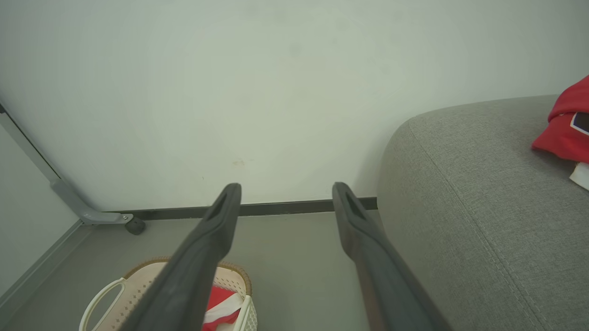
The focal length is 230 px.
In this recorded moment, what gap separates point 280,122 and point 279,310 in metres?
0.442

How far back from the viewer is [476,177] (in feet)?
0.895

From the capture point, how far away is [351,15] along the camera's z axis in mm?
437

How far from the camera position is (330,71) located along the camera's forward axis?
0.496 m

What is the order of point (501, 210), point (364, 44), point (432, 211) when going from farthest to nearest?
1. point (364, 44)
2. point (432, 211)
3. point (501, 210)

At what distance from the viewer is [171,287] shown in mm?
61

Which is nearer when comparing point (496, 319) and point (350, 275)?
point (496, 319)

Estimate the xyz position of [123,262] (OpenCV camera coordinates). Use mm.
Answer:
(-539, 302, 682)

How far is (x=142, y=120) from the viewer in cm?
60.6

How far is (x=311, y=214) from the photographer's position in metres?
0.723

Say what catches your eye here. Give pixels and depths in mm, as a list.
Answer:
- seat [464,184]: 275 mm

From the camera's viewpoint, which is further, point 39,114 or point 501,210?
point 39,114

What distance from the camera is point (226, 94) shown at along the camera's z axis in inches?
21.56

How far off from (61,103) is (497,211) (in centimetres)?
94.0

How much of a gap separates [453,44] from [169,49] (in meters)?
0.575

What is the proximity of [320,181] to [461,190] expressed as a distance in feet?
1.347

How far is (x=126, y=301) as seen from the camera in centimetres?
44.8

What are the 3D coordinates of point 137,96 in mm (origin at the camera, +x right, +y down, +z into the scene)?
(-387, -171, 570)
